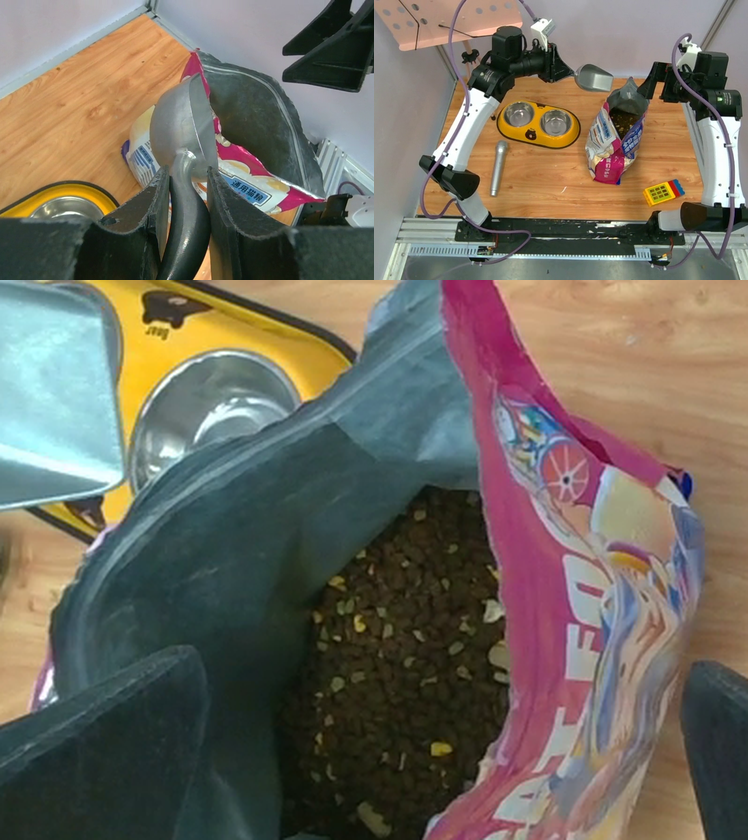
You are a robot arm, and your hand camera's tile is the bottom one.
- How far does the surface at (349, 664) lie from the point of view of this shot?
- 41.5 centimetres
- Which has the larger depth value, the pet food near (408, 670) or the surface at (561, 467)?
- the pet food near (408, 670)
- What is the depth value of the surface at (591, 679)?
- 22.3 centimetres
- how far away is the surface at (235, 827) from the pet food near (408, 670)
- 10.9 centimetres
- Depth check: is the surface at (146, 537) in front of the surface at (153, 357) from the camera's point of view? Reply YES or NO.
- YES
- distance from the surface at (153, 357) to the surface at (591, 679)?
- 46.4 centimetres
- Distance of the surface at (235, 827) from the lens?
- 33.5 centimetres
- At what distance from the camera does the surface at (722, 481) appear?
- 45.9 centimetres
